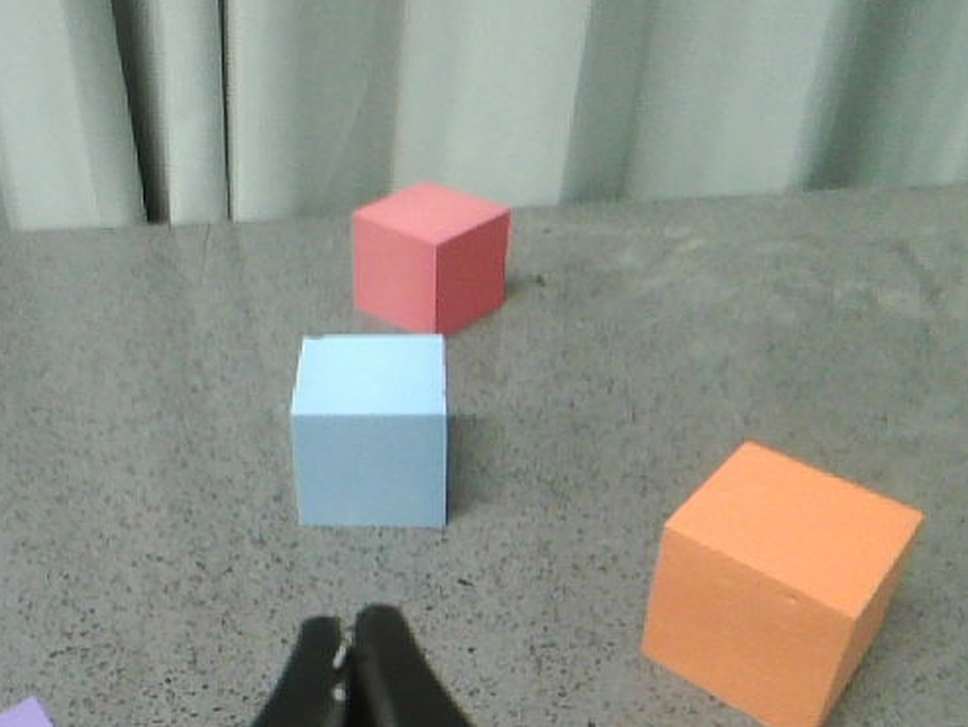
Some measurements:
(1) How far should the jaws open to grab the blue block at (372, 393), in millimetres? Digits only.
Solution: 60
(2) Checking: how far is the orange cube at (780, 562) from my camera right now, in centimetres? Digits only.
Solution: 29.5
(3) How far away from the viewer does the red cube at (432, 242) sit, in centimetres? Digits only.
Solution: 49.4
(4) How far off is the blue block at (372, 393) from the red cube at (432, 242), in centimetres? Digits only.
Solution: 14.0
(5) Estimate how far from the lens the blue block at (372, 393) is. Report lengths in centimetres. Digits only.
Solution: 38.5
